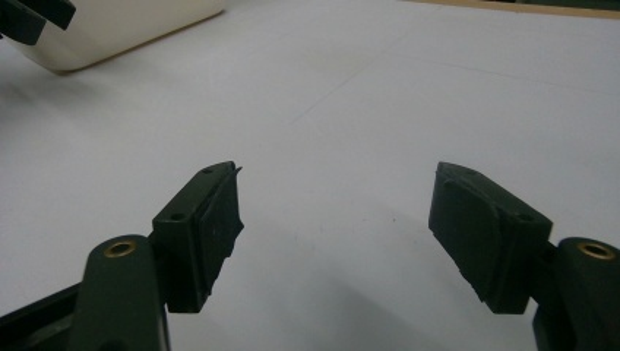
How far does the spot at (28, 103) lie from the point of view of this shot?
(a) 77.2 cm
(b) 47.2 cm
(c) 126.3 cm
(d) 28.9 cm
d
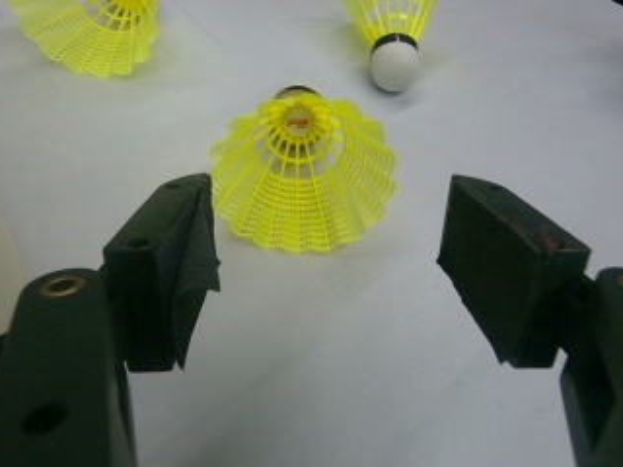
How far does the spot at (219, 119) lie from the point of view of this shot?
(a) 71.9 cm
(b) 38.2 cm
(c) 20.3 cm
c
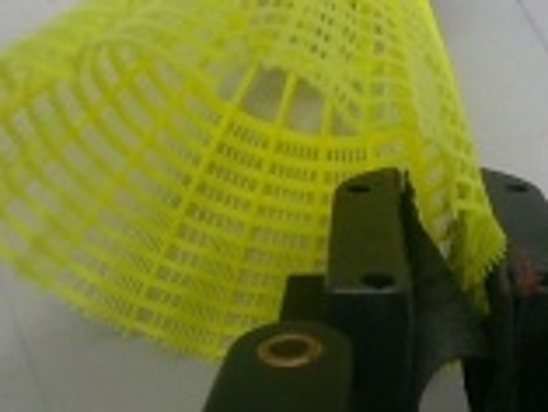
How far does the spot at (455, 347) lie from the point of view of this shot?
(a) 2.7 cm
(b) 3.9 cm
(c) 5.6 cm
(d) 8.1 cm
d
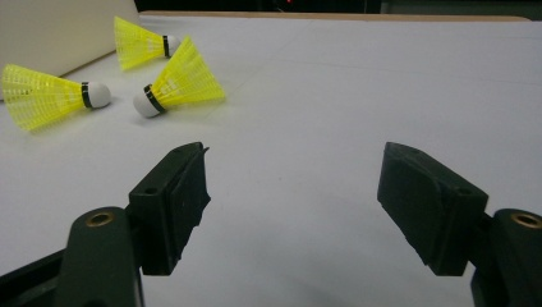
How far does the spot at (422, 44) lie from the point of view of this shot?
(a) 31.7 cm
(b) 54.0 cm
a
